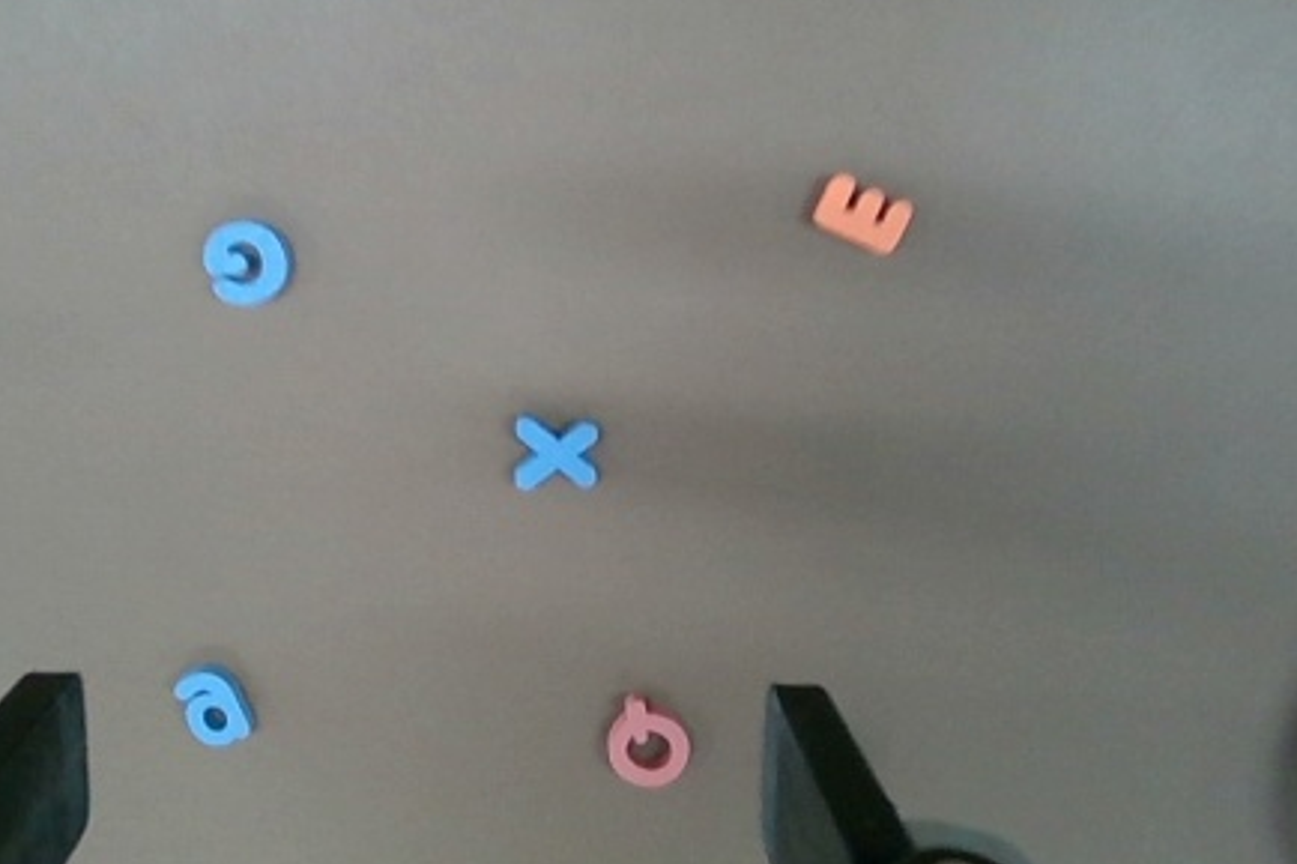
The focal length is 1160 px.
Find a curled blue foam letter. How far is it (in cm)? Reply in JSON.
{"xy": [222, 716], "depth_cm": 48.4}
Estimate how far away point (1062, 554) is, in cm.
45.6
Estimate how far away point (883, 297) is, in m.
0.442
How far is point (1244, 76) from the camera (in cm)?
42.1
